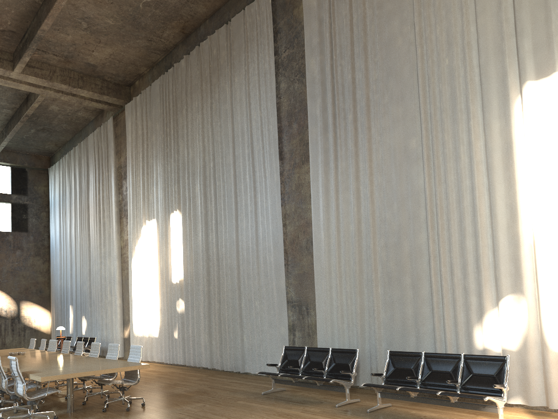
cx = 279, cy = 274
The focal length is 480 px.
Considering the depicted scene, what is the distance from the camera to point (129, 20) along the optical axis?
1277cm

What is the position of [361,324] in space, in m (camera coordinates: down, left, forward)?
(0.90, -1.48, 8.59)

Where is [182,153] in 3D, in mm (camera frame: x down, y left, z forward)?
(-3387, 2716, 13449)

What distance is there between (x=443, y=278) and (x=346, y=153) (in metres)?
3.09

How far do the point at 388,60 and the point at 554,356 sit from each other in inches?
213

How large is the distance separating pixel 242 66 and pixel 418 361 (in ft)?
26.9

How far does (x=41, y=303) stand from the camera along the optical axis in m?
22.9

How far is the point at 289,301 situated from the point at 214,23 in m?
7.78

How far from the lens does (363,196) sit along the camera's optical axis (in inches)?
342

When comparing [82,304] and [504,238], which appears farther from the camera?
[82,304]

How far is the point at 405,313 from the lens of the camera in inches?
312

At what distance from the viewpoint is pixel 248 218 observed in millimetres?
11190

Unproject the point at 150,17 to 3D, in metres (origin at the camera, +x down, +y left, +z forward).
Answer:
(-6.79, 3.41, 12.67)

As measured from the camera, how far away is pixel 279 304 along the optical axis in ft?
33.8

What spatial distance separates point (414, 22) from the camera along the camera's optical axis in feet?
25.6

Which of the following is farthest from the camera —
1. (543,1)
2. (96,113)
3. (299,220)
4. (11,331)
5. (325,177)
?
(11,331)

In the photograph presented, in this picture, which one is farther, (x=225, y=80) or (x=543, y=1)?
(x=225, y=80)

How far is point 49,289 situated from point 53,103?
938cm

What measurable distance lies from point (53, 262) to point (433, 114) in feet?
64.9

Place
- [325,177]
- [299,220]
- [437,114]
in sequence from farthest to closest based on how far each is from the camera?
[299,220]
[325,177]
[437,114]

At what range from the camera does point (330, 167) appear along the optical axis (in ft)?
30.6

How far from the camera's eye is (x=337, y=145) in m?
9.15
